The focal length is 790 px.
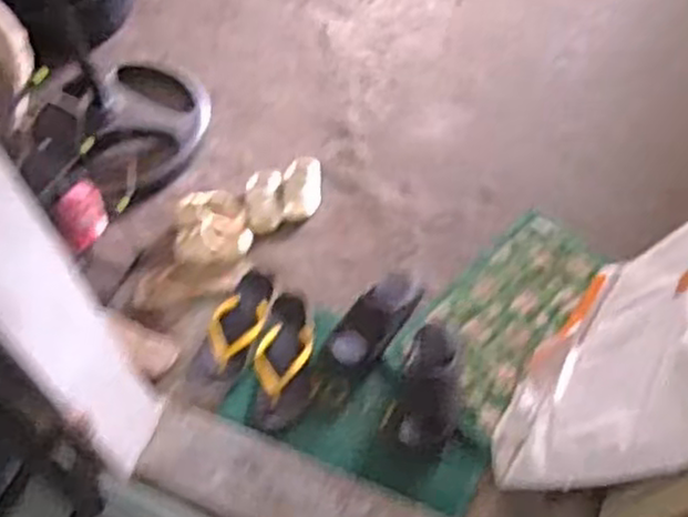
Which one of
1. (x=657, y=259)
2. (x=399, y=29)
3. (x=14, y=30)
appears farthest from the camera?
(x=399, y=29)

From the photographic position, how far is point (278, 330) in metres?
1.624

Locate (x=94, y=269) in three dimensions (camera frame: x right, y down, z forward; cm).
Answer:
(-54.7, 2.3, 171.6)

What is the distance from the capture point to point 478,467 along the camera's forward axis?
144.7 cm

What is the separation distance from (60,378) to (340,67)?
125.6 cm

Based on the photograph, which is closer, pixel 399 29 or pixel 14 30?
pixel 14 30

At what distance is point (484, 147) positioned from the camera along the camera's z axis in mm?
1826

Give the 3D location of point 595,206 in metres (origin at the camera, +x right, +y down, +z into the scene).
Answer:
(0.569, -0.117, 1.793)

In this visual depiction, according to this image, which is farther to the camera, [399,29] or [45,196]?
[399,29]

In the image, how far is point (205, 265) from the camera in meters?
1.739

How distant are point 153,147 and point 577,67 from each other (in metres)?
1.065

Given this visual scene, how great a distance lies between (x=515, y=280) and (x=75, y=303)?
2.982ft

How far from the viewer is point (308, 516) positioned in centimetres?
134.3

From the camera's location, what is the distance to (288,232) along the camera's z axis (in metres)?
1.821

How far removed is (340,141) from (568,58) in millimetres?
619

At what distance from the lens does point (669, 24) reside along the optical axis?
209.3cm

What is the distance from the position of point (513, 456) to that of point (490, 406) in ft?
0.367

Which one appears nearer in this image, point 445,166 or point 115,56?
point 445,166

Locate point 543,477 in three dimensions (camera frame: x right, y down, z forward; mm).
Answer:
(331, 363, 1313)

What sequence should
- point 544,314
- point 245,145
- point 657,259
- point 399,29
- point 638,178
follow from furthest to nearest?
point 399,29 → point 245,145 → point 638,178 → point 544,314 → point 657,259

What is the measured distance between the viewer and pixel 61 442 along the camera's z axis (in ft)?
4.607

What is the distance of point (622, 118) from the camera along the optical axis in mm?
1802

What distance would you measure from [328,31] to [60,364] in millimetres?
1365
